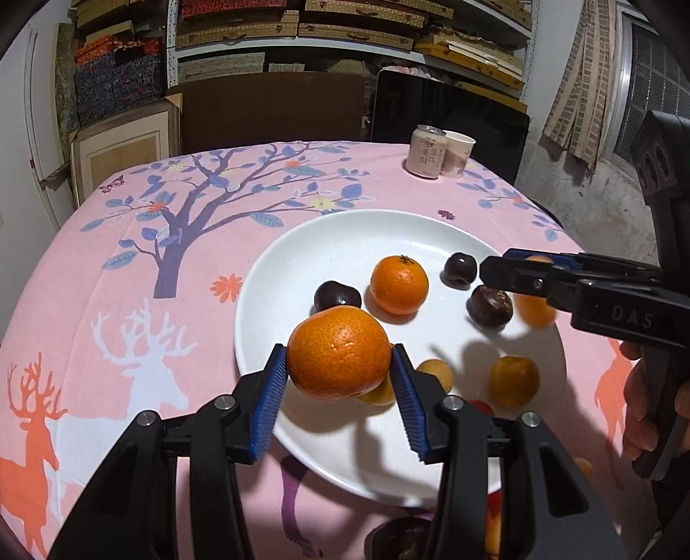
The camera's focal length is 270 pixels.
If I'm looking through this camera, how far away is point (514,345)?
7.9 inches
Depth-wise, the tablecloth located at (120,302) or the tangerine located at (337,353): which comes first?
the tangerine
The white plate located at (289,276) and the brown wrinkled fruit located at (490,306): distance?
6.6 inches
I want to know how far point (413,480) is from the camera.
4.6 inches
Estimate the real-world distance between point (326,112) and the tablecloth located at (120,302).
46.5 inches
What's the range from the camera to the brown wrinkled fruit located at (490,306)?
8.0 inches
